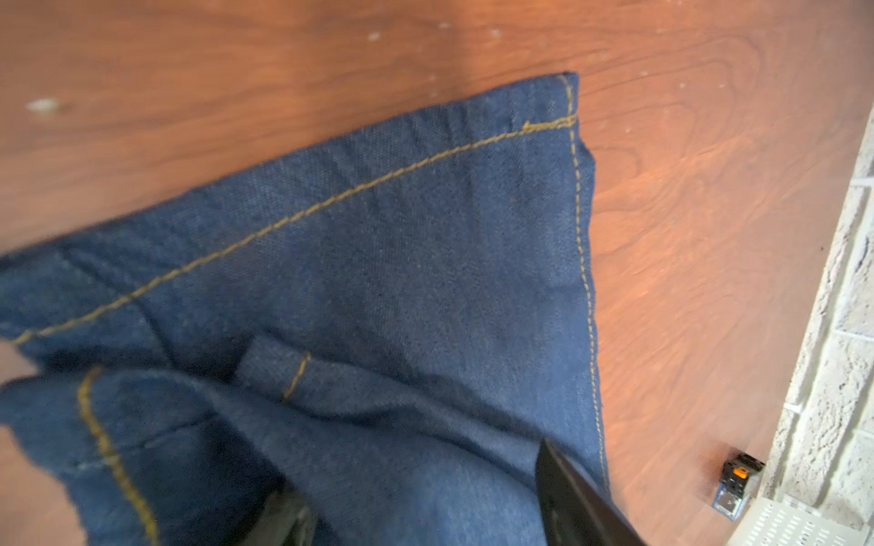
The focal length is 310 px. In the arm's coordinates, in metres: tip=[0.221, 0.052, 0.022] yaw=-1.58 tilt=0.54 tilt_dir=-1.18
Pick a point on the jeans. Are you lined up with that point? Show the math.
Jeans: pixel (329, 326)
Going straight down, the gripper lands at: (412, 437)
Offset right in the picture: about -0.022 m
Offset up in the picture: about 0.040 m
Picture right, in the arm's axes = (cos(yaw), sin(yaw)) = (cos(-1.58), sin(-1.58)) = (-0.009, -1.000)
Picture up, in the arm's axes = (-sin(yaw), cos(yaw)) = (1.000, -0.009)
Move = offset right * picture right + offset up * picture up = -0.022 * (-0.009, -1.000) + 0.040 * (1.000, -0.009) = (0.040, 0.022) m
New position = tip + move = (0.221, 0.052) + (0.040, 0.022) = (0.261, 0.074) m
Distance to move = sqrt(0.040^2 + 0.022^2) = 0.046 m
Lined up (within 0.02 m)? 0.046 >= 0.02, so no
